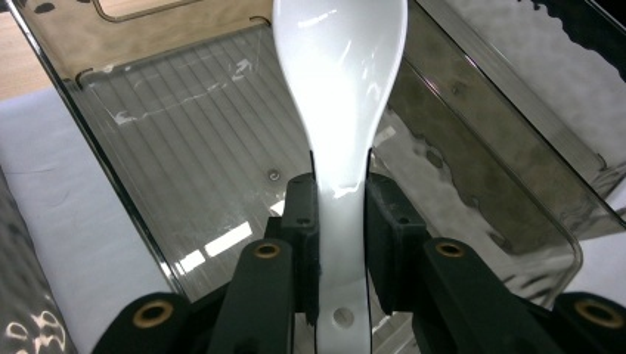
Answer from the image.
Q: Please tell me the depth of the surface at [73, 185] as seen from the camera. A rough figure will do.
A: That's 0.18 metres.
Q: Distance of the surface at [174, 68] from the lens? A rough figure will do.
A: Approximately 0.23 metres.
Q: Estimate the distance from the camera to the surface at [595, 214]. A rough figure will do.
A: Looks like 0.17 metres.
Q: Distance to the surface at [614, 115] exceeds distance to the surface at [427, 300] by how much? A rough figure will do.
A: Around 0.19 metres deeper.
Q: Checking: how far is the surface at [174, 68] from the surface at [247, 168]? A rough figure will do.
A: Best guess: 0.09 metres.
Q: Which one's further back, the surface at [247, 168] or the surface at [517, 326]?
A: The surface at [247, 168] is deeper.
